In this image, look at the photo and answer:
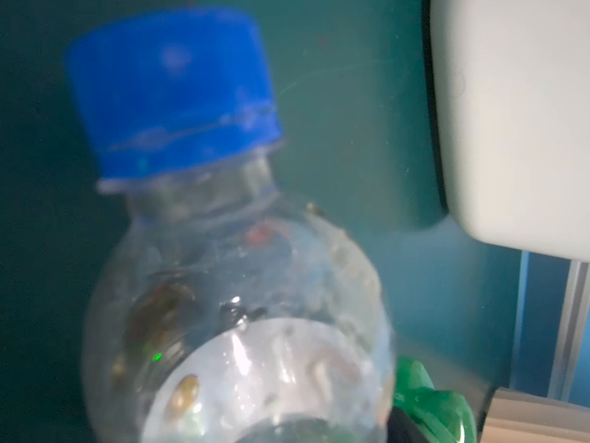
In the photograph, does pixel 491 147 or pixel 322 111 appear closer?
pixel 322 111

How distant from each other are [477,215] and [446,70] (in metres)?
0.090

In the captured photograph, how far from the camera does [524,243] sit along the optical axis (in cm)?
21.5

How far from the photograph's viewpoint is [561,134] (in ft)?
0.532

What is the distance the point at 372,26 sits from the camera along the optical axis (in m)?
0.144

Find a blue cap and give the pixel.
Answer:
(176, 88)

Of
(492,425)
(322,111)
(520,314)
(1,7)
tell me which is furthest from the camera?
(520,314)

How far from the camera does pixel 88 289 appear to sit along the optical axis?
0.228 ft

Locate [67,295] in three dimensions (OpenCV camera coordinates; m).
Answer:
(-0.050, 0.015, 0.066)

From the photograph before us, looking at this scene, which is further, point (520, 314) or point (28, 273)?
point (520, 314)

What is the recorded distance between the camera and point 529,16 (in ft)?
0.486

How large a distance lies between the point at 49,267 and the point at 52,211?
1.1cm

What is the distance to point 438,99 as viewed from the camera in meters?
0.192

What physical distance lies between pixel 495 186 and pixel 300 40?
0.147m

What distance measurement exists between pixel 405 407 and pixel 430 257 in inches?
4.95

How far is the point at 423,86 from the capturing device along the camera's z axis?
7.40 inches

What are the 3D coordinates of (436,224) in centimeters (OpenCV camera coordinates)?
(9.9, 0.4, 23.5)

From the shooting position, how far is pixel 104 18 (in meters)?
0.068
